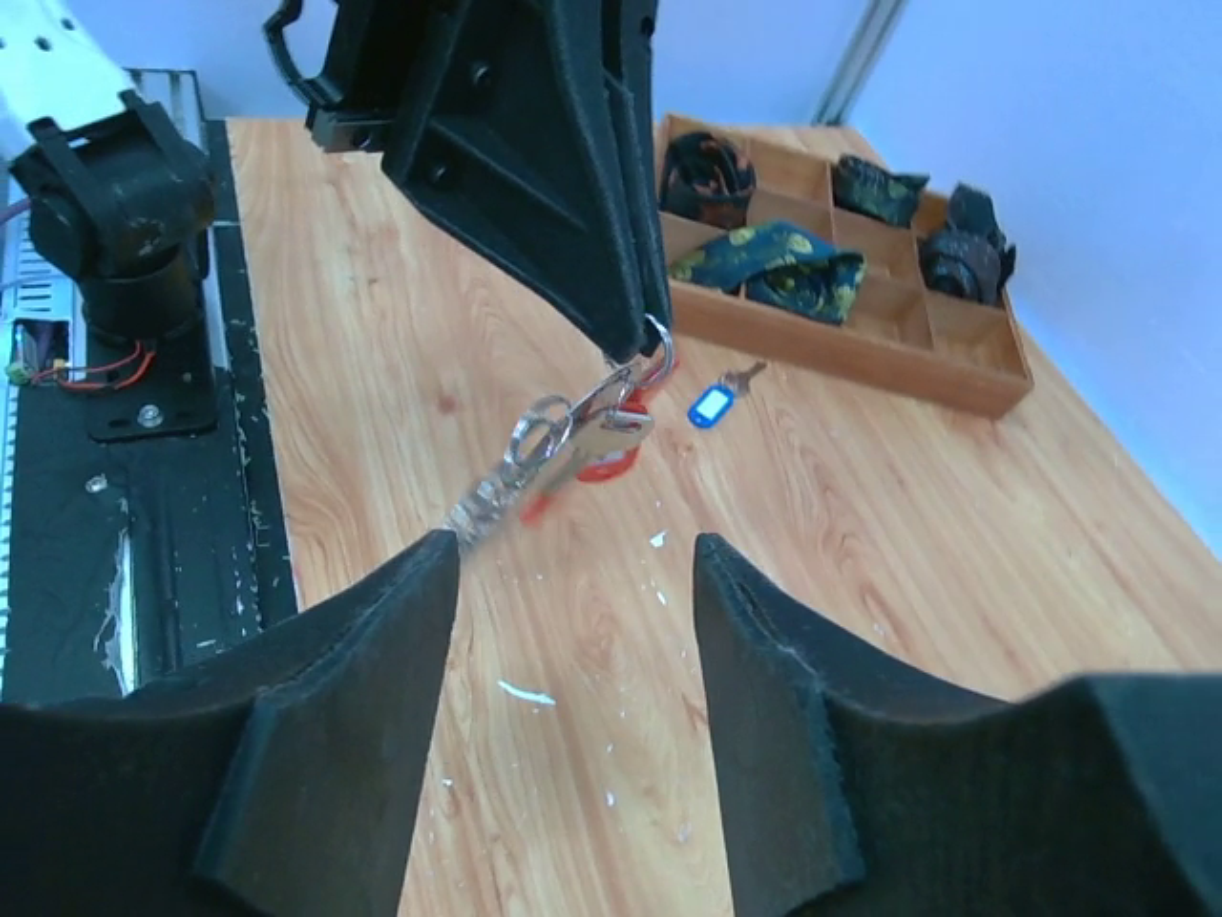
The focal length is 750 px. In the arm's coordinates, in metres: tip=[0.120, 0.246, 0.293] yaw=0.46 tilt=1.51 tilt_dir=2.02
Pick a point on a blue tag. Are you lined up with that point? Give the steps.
Blue tag: pixel (715, 402)
Where the gripper would land if it went straight down: (445, 825)
Gap right in the image ≈ 0.168 m
Gap up in the image ≈ 0.308 m
Image right, in the arm's axes = (cos(yaw), sin(yaw)) = (cos(0.46), sin(0.46)) = (0.896, 0.444)
Image up, in the arm's axes = (-sin(yaw), cos(yaw)) = (-0.444, 0.896)
Move = gap right × image right + gap up × image up = 0.168 × (0.896, 0.444) + 0.308 × (-0.444, 0.896) = (0.014, 0.351) m
Goal = tip + move = (0.120, 0.246) + (0.014, 0.351) = (0.134, 0.597) m
Length of the move = √(0.014² + 0.351²) = 0.351 m
Lined up (within 0.02 m)? 0.351 ≥ 0.02, so no
